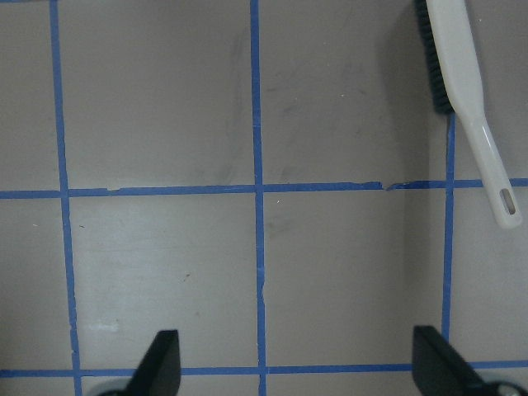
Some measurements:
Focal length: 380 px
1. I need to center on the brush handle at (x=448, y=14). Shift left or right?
right
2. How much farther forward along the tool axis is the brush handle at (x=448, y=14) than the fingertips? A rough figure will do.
27 cm
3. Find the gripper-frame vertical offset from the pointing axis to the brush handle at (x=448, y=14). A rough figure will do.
up: 23 cm
